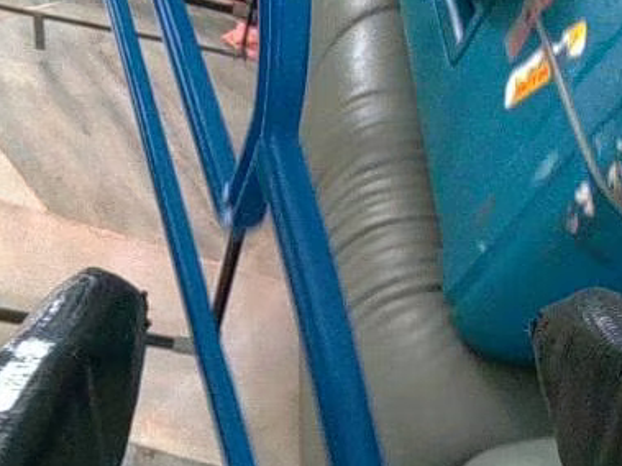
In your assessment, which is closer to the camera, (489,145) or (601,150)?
(601,150)

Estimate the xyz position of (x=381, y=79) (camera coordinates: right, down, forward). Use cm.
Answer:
(6.6, -14.3, 64.0)

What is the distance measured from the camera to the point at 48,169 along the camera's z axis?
0.981 meters

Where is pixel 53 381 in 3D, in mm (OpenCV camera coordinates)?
(-27, 15, 66)

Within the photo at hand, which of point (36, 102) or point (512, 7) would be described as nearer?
point (512, 7)

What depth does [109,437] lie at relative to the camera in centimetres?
8.0

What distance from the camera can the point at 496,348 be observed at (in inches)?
16.69

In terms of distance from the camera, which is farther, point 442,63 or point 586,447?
point 442,63

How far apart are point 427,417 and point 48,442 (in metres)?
0.397

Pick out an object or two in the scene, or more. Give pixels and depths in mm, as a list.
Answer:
- teal hard-shell suitcase (614, 114): 335 mm

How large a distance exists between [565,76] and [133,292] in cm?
34.0

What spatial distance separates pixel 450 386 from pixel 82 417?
39.5cm

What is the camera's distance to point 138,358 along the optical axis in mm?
92

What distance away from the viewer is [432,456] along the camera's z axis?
0.415 m

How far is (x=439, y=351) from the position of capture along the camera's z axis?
45.6 cm

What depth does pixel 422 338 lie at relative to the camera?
467mm

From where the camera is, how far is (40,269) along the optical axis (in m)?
0.877

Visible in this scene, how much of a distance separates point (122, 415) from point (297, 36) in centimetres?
7.6
